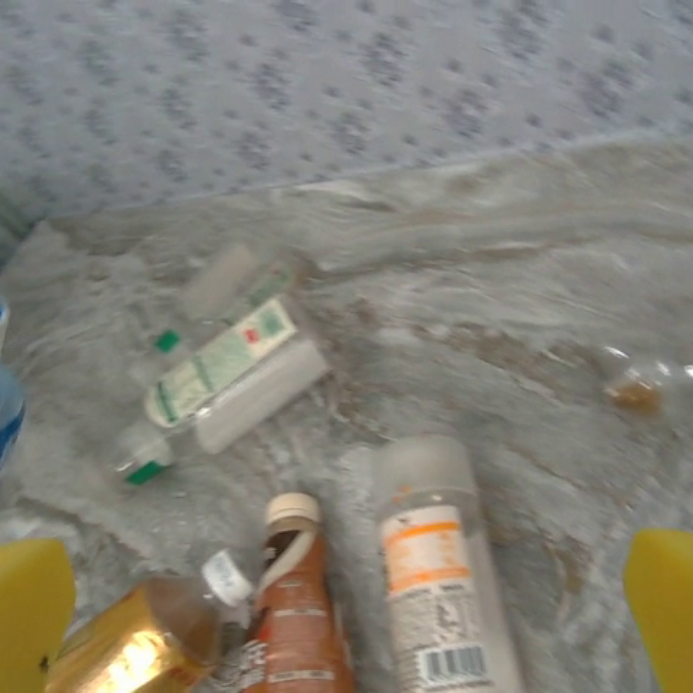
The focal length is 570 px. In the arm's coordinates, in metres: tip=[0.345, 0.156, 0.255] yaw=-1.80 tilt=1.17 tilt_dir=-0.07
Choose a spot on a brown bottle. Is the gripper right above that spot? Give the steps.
Brown bottle: pixel (293, 653)
Where the gripper would land: below the image
Offset right in the image: about -0.099 m
Offset up in the image: about 0.029 m
Image right, in the arm's axes = (cos(yaw), sin(yaw)) = (cos(-1.80), sin(-1.80)) = (-0.227, -0.974)
Image up, in the arm's axes = (-sin(yaw), cos(yaw)) = (0.974, -0.227)
Move = offset right * image right + offset up * image up = -0.099 * (-0.227, -0.974) + 0.029 * (0.974, -0.227) = (0.051, 0.090) m
New position = tip + move = (0.345, 0.156) + (0.051, 0.090) = (0.396, 0.246) m
Length of the move = sqrt(0.051^2 + 0.090^2) = 0.103 m
Lined up (within 0.02 m)? 0.103 >= 0.02, so no
